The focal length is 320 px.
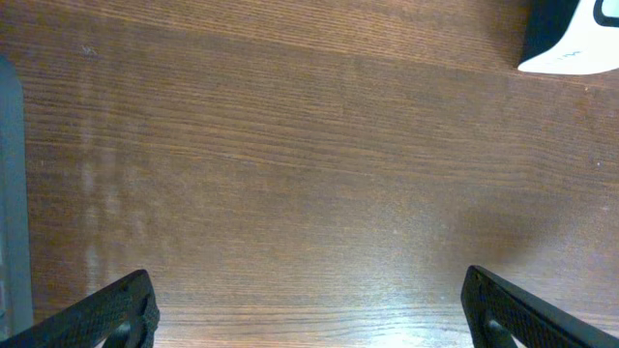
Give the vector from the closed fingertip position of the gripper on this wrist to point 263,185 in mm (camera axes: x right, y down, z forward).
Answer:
(-42, -24, 191)

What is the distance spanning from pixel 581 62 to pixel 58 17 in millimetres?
433

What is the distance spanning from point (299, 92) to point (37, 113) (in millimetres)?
217

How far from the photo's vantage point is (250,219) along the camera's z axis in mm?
290

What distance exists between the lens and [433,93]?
29.0 centimetres

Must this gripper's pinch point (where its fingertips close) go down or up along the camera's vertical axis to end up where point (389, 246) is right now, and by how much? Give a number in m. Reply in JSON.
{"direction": "down", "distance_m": 0.036}

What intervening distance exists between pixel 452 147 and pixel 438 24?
0.370 ft

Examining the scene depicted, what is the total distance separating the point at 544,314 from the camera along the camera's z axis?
68 millimetres

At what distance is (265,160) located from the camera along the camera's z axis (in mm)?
283

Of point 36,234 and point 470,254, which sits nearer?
point 36,234

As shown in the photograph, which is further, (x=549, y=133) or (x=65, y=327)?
(x=549, y=133)

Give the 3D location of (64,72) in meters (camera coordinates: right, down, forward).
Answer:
(-0.201, -0.084, 0.253)

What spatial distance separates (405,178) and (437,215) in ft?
0.168

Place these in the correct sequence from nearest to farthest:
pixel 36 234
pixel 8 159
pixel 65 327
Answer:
pixel 65 327, pixel 8 159, pixel 36 234

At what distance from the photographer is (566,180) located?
32.0 centimetres

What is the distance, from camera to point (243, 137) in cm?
27.8

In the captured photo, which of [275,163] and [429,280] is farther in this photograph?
[429,280]

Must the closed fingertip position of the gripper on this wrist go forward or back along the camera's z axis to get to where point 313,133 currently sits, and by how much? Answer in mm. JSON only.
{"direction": "forward", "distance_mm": 189}

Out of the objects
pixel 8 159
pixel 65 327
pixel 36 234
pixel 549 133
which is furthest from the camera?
pixel 549 133

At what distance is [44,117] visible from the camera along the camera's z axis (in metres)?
0.257

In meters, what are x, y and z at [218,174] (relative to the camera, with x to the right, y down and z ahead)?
(-0.083, 0.000, 0.280)

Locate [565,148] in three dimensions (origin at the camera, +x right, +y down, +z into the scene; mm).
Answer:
(257, -27, 314)

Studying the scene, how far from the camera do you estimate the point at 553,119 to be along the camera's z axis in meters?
0.308

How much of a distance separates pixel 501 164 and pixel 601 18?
0.134m

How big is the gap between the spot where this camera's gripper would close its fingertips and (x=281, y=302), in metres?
0.231

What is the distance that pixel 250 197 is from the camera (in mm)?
287

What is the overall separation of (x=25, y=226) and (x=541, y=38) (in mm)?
473
